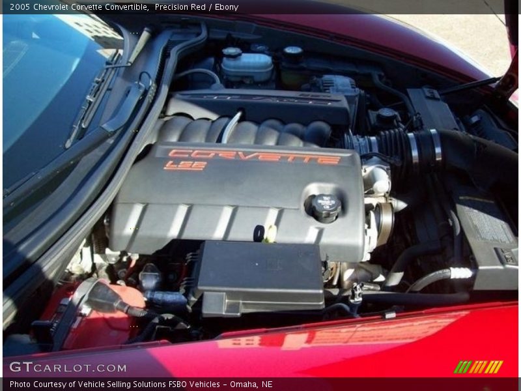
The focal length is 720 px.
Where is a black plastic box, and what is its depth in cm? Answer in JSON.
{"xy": [257, 277], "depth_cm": 134.4}
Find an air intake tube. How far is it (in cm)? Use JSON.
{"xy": [441, 155], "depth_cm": 159.8}
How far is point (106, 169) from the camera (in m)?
1.468
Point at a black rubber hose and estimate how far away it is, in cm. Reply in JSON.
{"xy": [415, 298], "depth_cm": 141.0}
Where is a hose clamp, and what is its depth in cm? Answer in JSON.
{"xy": [436, 145], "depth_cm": 159.8}
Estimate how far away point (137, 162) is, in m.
1.570
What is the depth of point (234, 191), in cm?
150.8
